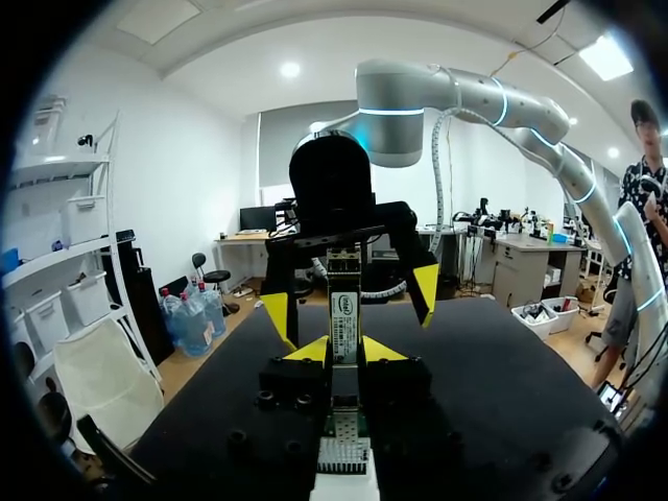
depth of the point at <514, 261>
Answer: 144.3 cm
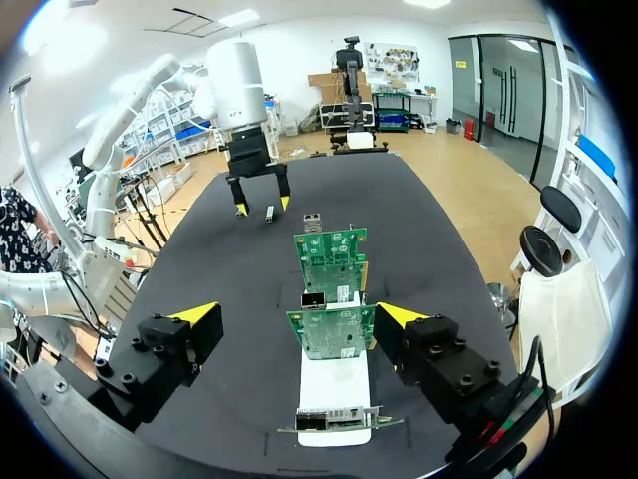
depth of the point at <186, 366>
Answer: 6.4 cm
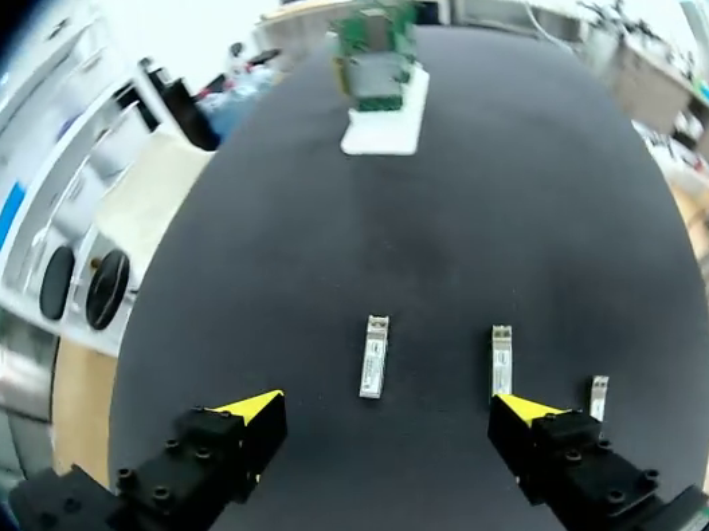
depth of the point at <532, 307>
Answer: 17.6 cm
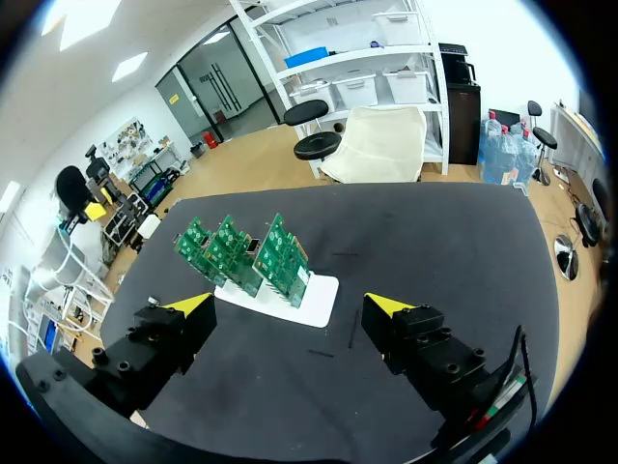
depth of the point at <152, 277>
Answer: 48.6 cm
